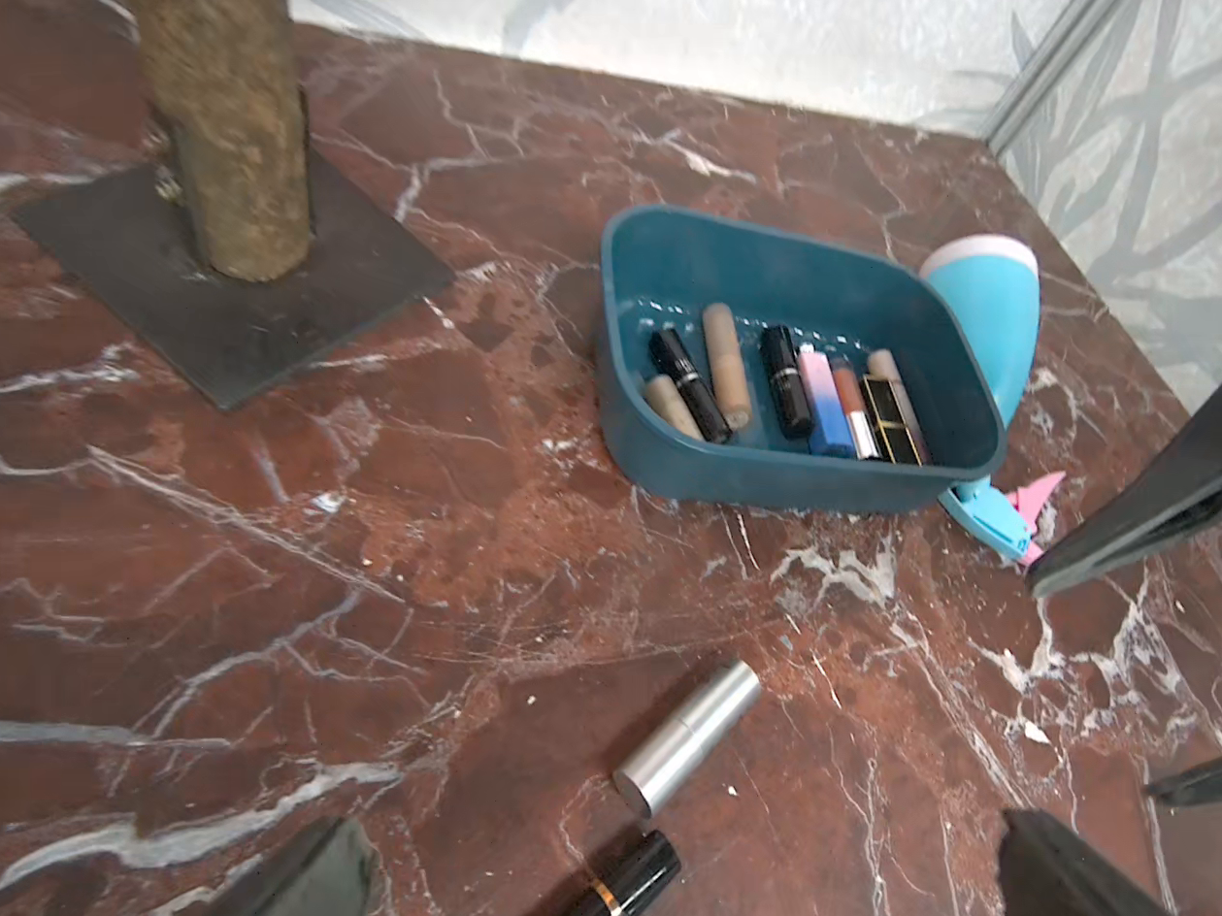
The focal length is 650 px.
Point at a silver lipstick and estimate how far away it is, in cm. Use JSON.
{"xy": [688, 736], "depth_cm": 27.8}
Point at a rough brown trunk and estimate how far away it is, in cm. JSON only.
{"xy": [214, 81], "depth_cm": 25.4}
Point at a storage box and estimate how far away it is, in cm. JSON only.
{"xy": [758, 489], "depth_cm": 34.6}
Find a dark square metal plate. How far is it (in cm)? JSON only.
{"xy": [355, 303], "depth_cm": 34.8}
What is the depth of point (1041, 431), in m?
0.526
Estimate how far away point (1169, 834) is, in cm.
36.8
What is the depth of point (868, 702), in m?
0.342
